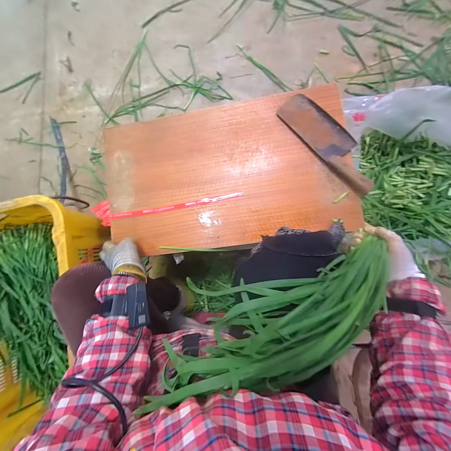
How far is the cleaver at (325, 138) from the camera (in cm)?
46.0
